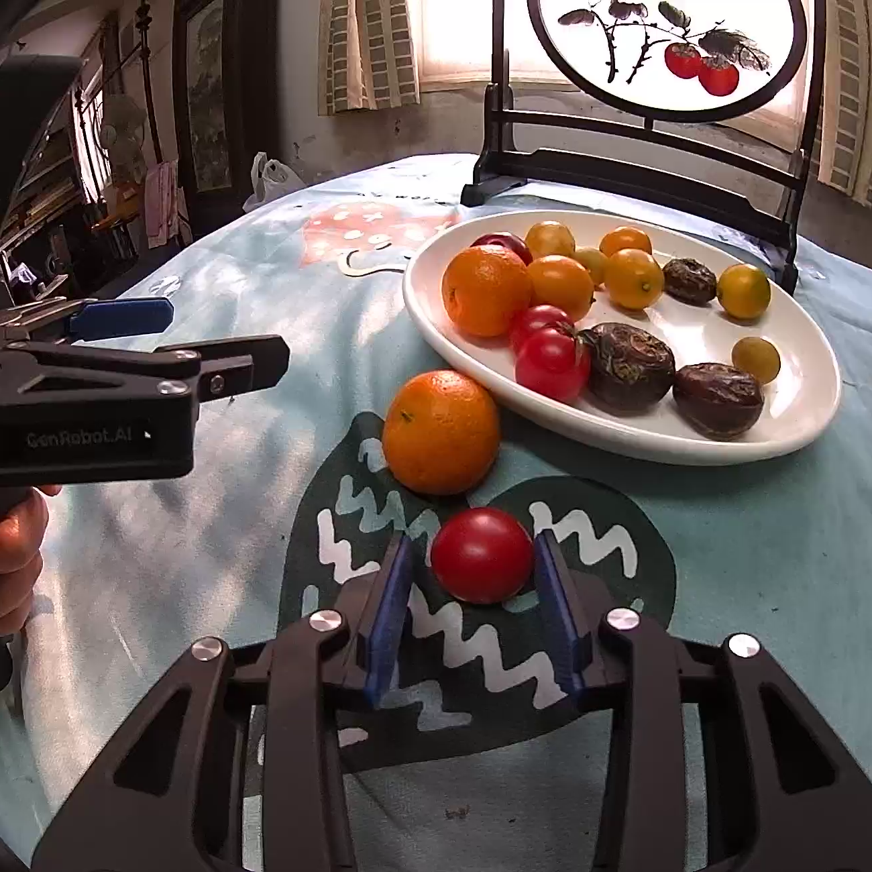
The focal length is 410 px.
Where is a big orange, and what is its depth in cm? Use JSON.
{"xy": [441, 425], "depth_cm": 13.3}
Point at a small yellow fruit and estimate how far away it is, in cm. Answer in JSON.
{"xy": [743, 289], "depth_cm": 21.6}
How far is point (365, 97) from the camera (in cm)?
79.5
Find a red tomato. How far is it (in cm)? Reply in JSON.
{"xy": [482, 552], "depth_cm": 11.4}
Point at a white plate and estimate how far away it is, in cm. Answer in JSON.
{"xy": [803, 398], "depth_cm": 16.6}
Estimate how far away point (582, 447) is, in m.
0.167
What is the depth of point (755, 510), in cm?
14.5
